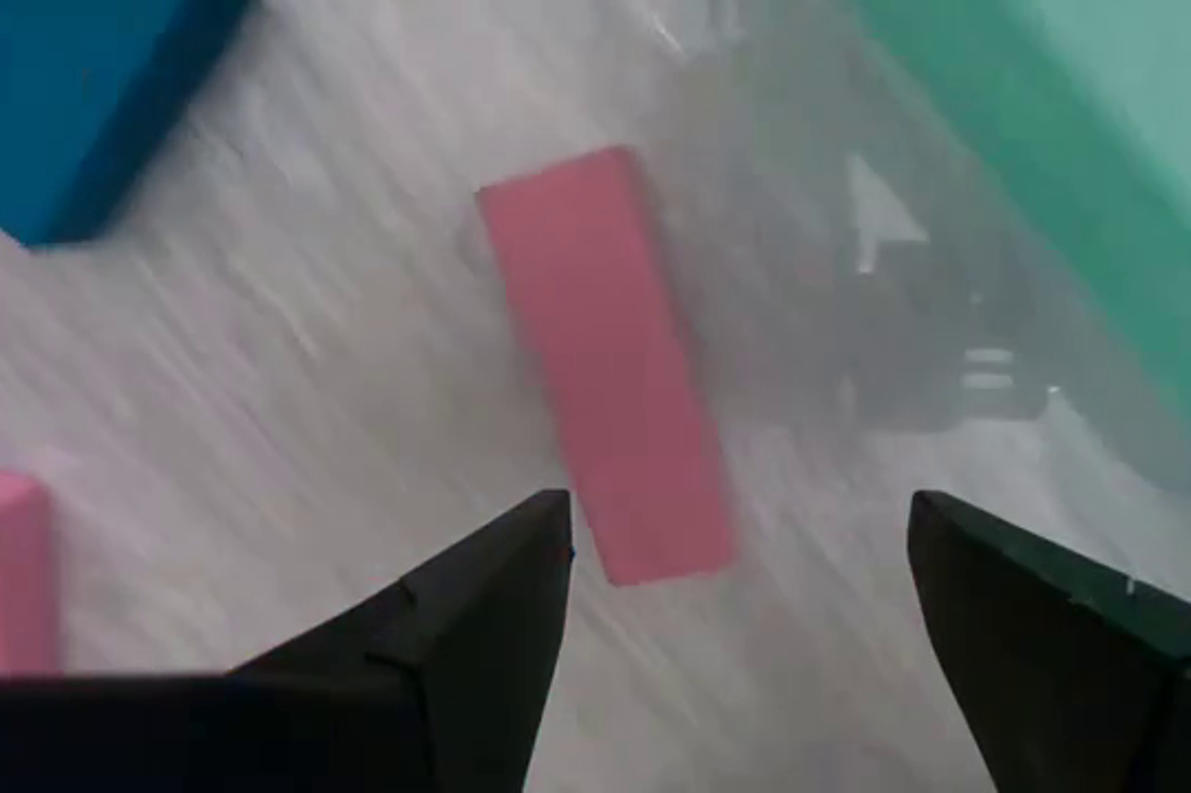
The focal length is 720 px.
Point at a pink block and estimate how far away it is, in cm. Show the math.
Position in the image: (610, 356)
Edge pixels: (551, 166), (672, 577)
Size in pixels = sqrt((672 - 551)**2 + (577 - 166)**2) = 428 px
True size ~ 7.7 cm
Distance from the camera = focal length * true size / size in pixels = 720 * 7.7 / 428 = 13.0 cm
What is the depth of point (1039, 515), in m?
0.135
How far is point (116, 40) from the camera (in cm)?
11.4
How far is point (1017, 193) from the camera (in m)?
0.118
